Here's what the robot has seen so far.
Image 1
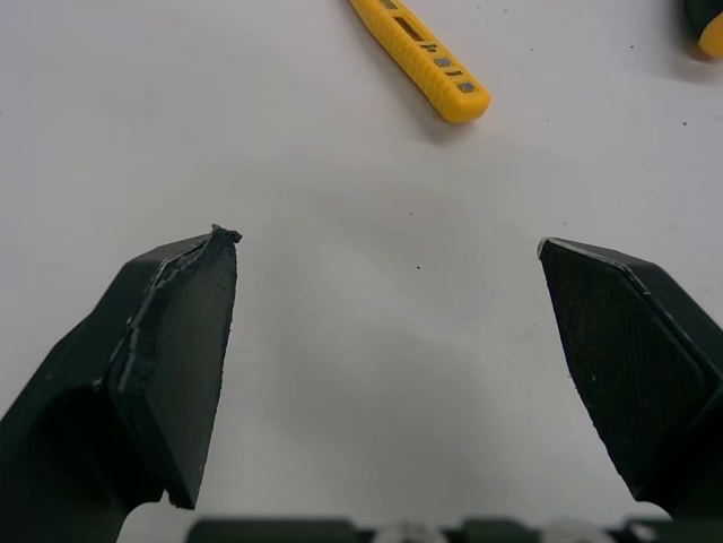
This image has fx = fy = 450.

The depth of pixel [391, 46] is eighteen centimetres.
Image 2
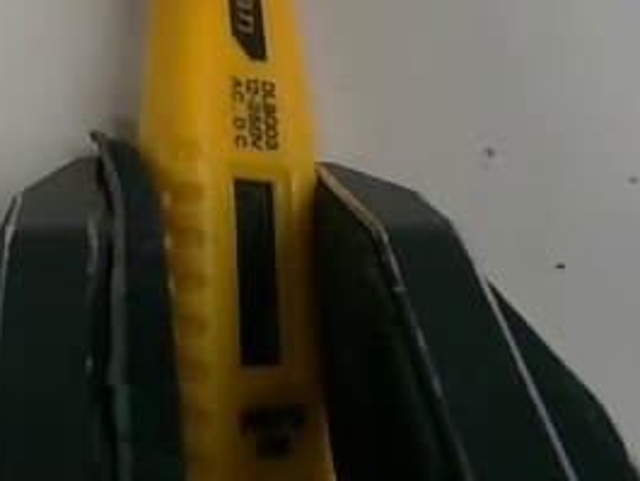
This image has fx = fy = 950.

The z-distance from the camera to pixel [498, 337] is seven centimetres.
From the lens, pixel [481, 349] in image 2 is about seven centimetres away.
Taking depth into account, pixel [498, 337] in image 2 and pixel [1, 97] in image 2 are six centimetres apart.
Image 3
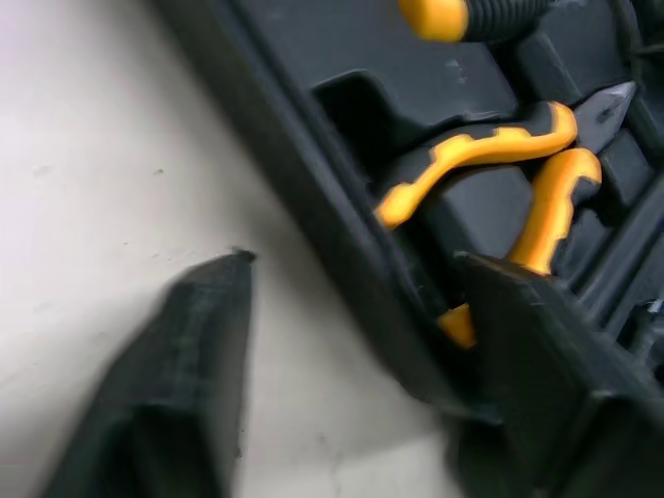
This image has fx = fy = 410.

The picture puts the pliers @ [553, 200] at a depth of thirteen centimetres.
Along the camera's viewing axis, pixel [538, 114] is thirteen centimetres out.
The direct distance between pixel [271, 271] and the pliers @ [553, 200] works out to nine centimetres.
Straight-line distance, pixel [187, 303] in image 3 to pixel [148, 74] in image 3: seven centimetres.
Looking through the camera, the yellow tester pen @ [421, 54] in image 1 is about seventeen centimetres away.
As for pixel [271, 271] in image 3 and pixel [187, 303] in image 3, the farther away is pixel [271, 271] in image 3.
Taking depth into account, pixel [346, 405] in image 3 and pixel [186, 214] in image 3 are six centimetres apart.
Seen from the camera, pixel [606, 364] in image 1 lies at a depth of seven centimetres.
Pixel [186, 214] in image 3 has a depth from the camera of ten centimetres.
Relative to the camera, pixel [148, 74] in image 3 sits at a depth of ten centimetres.
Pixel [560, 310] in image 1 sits nine centimetres from the camera.
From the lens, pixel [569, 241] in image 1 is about nine centimetres away.
